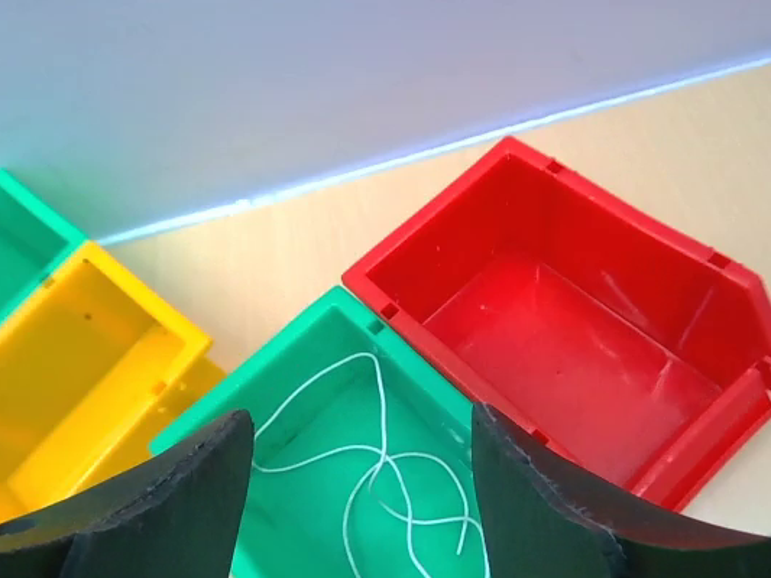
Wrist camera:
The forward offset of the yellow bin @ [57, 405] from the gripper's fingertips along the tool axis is 126 millimeters.
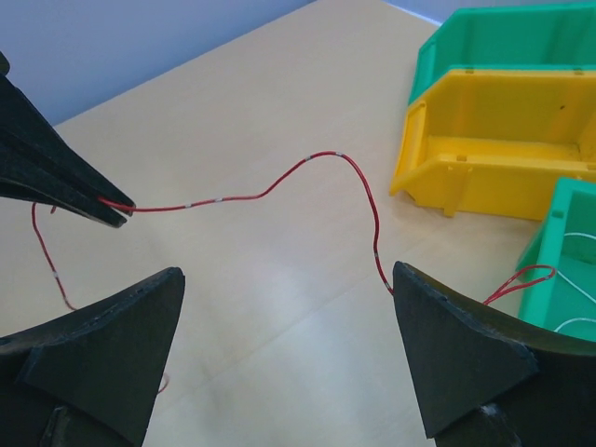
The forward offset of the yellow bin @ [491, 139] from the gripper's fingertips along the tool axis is 236 millimeters.
